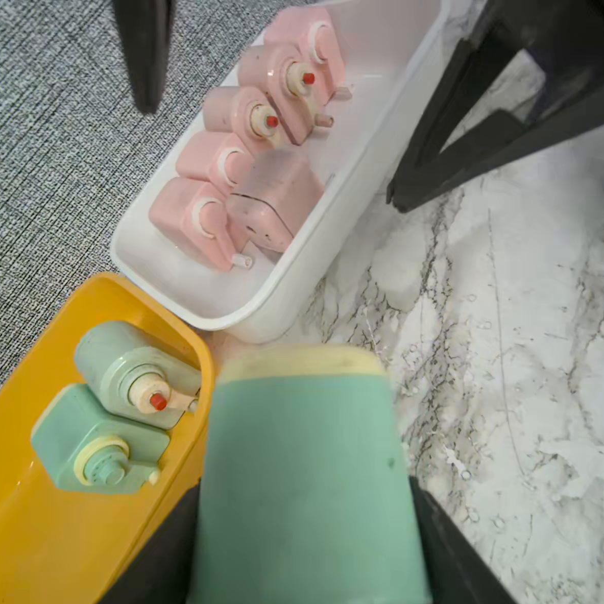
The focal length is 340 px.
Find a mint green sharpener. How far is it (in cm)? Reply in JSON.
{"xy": [99, 452], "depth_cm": 24.1}
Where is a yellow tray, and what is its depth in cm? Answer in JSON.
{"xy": [1, 543], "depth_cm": 33.4}
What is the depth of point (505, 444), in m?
0.20
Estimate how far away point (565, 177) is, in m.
0.24
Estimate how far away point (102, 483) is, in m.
0.24
